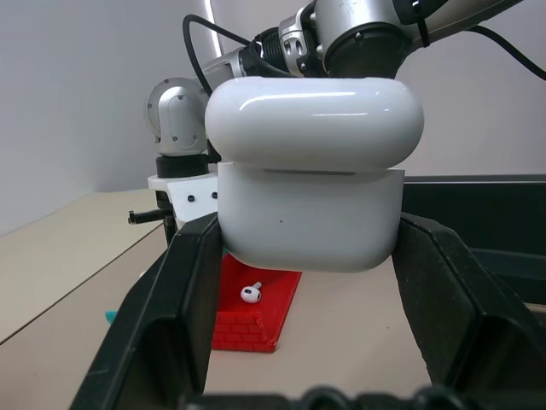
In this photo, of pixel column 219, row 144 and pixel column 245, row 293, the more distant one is pixel column 245, row 293.
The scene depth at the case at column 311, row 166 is 8 cm.
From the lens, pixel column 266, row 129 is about 7 cm away.
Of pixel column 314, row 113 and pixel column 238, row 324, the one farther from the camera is pixel column 238, row 324.
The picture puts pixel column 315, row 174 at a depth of 8 cm.
